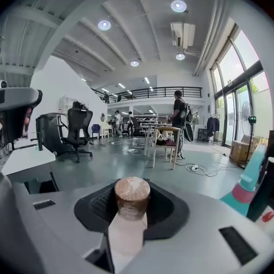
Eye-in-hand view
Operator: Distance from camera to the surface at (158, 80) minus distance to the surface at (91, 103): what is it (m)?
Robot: 1.52 m.
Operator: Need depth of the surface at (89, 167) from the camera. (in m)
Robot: 1.19 m.
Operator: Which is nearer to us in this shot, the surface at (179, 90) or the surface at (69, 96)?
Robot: The surface at (69, 96).
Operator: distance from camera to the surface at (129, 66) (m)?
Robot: 5.31 m.
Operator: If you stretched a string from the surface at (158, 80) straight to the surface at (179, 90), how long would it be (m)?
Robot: 1.71 m.
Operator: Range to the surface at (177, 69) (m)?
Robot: 4.62 m.
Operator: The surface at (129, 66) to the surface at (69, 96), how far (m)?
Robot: 5.36 m.
